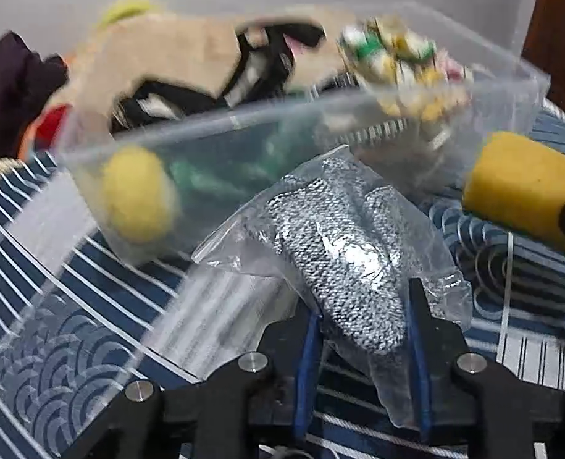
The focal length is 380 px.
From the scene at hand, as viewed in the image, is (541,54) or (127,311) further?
(541,54)

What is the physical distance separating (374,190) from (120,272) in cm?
13.8

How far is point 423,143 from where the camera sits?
185mm

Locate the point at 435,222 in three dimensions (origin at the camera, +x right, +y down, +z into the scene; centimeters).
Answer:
(8.3, -0.3, 19.6)

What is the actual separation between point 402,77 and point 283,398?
17.4 centimetres

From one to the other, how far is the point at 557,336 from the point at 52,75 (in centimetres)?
74.6

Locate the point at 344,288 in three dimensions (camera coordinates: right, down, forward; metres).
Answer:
(0.017, 0.017, 0.105)

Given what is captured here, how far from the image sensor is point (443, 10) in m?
1.580

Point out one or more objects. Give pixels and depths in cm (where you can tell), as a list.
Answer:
- blue patterned cloth (55, 353): 15.7 cm
- yellow ball (139, 195): 16.0 cm
- clear plastic bin (512, 87)

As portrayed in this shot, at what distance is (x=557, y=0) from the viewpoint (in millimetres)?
1407

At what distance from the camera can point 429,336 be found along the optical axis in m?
0.086

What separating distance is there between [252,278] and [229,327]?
0.028 metres

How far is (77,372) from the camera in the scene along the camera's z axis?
0.495 ft

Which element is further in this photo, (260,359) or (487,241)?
(487,241)

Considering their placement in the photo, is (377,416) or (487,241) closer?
(377,416)

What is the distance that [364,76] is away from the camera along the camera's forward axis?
19.4cm

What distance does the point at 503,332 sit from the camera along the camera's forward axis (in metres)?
0.147

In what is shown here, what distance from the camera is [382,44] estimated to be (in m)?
0.197
